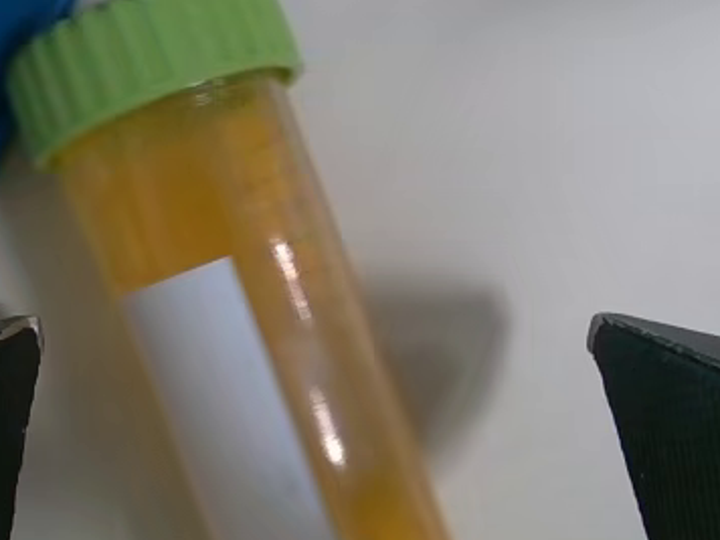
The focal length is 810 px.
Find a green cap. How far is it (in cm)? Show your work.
Position in the image: (170, 37)
Endpoints: (12, 104), (279, 9)
Size in pixels = sqrt((279 - 12)^2 + (104 - 9)^2) = 283 px
True size: about 3.3 cm
Distance from the camera = focal length * true size / size in pixels = 810 * 3.3 / 283 = 9.4 cm
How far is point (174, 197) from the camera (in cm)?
9.0
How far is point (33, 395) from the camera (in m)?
0.101
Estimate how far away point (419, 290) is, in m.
0.115
